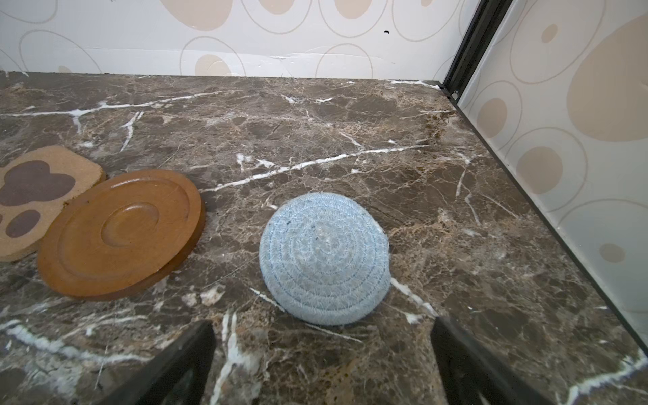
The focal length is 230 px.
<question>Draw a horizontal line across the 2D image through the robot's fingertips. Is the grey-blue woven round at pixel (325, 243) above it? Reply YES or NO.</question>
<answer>YES</answer>
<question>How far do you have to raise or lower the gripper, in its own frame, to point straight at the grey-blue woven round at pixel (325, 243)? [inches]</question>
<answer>Down by 1 in</answer>
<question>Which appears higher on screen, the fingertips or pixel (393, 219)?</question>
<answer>Pixel (393, 219)</answer>
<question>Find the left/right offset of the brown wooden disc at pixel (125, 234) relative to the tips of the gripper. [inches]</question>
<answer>Left by 6 in</answer>
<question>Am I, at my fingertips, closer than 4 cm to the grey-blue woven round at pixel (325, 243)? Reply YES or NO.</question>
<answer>NO</answer>
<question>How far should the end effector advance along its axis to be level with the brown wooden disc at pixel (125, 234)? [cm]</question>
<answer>9 cm</answer>
